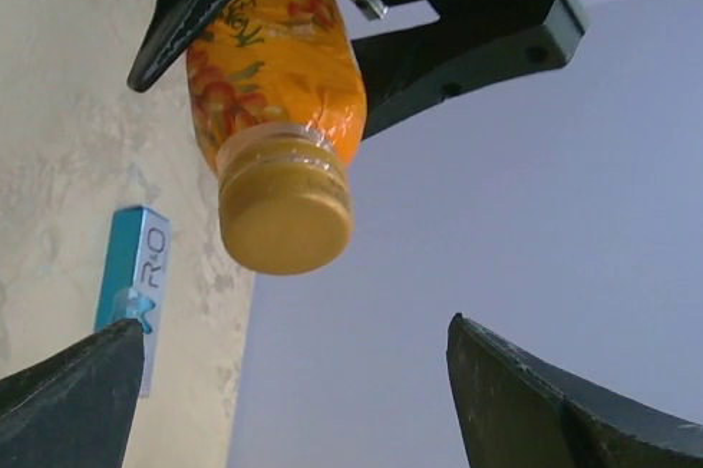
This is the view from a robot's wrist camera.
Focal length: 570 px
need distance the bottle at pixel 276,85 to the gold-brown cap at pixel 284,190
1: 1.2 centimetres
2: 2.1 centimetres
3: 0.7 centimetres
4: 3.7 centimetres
4
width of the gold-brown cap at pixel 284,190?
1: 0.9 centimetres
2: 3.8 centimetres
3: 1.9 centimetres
2
